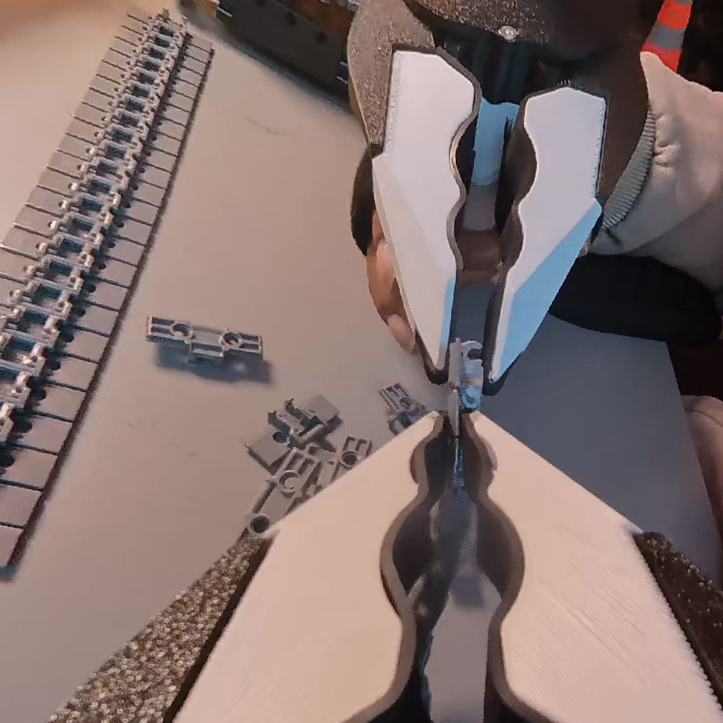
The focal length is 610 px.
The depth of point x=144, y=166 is 11 in.
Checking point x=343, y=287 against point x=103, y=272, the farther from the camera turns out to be point x=343, y=287.
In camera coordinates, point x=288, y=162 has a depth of 13 in.
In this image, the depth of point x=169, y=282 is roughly 10 in.
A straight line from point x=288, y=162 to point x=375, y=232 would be 6 in long.
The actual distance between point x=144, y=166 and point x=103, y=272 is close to 3 in.
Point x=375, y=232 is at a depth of 8 in.
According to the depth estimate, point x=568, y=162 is 7 in from the camera.
